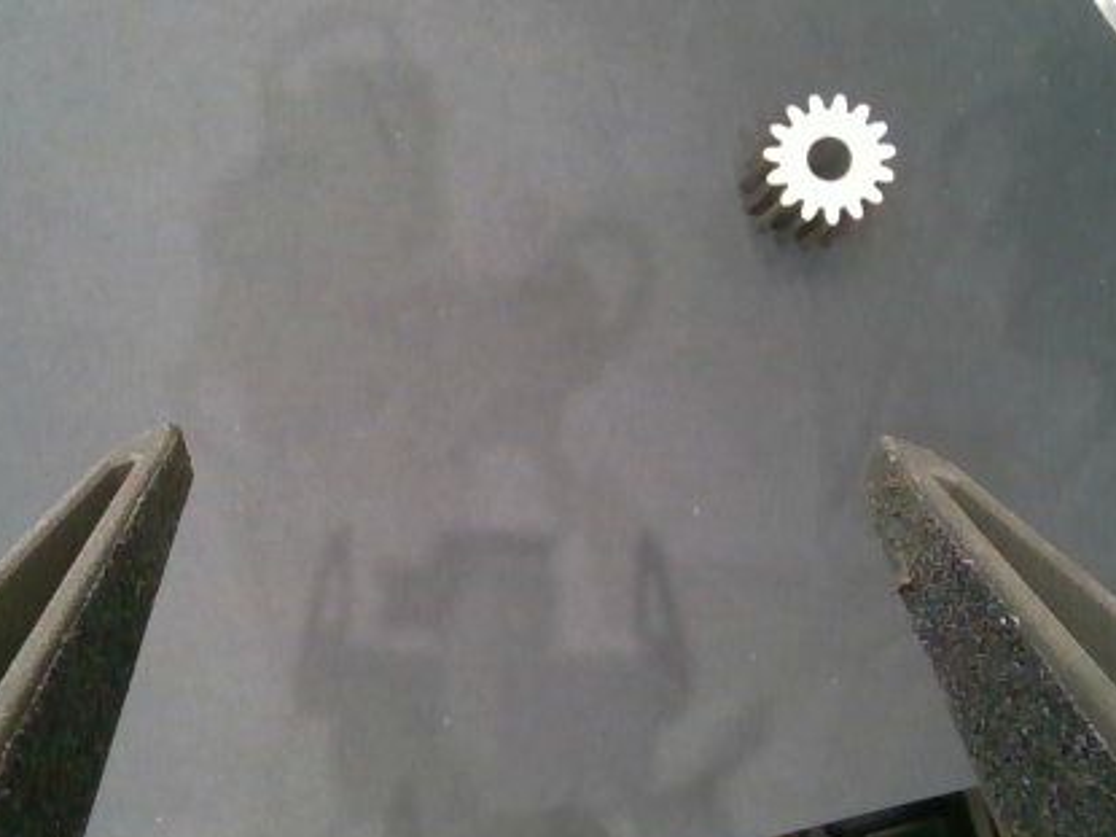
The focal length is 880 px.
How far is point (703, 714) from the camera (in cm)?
30.1
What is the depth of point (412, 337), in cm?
30.6
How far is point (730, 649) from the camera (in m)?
0.302
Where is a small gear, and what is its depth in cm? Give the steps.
Position in the image: (816, 173)
Edge pixels: (788, 232), (858, 105)
Size in pixels = √((858 − 788)² + (232 − 105)²) = 145 px
Actual size ≈ 4.5 cm
Distance from the camera = focal length × actual size ÷ size in pixels = 880 × 4.5 ÷ 145 = 27.3 cm
